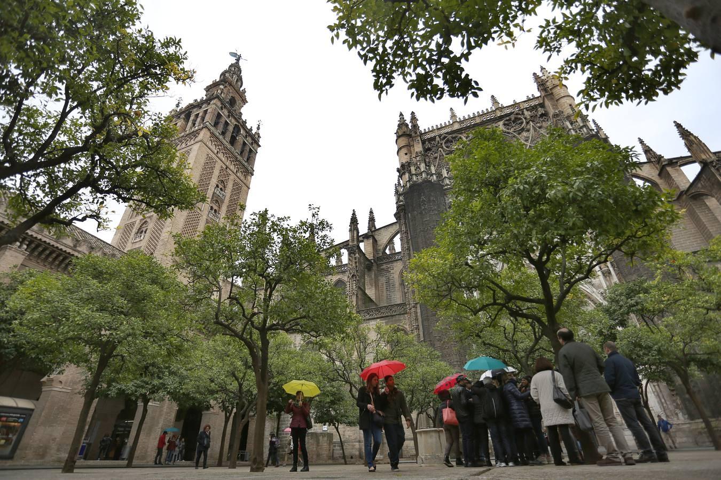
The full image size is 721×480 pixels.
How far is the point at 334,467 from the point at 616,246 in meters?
10.6

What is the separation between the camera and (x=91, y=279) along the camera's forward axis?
46.5 ft

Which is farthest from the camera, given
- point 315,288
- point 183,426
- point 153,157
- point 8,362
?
point 183,426

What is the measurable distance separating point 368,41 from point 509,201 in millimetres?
4144

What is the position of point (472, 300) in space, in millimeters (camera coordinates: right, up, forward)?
(3105, -1667, 10562)

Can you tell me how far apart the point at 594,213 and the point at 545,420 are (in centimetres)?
395

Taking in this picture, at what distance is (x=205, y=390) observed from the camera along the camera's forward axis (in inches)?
725

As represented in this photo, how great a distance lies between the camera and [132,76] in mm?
7047

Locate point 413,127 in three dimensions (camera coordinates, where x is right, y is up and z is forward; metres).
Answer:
(4.84, 10.28, 34.66)

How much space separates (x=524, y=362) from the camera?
12.4 metres

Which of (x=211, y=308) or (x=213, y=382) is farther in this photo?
(x=213, y=382)

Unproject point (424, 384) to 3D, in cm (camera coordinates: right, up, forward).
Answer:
(301, -678, 1780)

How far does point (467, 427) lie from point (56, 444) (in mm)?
21591

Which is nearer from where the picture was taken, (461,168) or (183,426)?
(461,168)

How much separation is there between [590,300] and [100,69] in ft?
80.8

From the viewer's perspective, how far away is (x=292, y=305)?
34.8ft

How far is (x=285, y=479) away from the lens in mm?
4289

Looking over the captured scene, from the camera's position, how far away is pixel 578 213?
22.8 ft

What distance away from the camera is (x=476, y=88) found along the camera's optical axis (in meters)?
5.09

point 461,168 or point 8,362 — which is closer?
point 461,168

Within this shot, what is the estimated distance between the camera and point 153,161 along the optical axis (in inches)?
298

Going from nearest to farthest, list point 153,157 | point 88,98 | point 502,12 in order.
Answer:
1. point 502,12
2. point 88,98
3. point 153,157

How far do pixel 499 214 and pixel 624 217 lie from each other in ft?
7.23
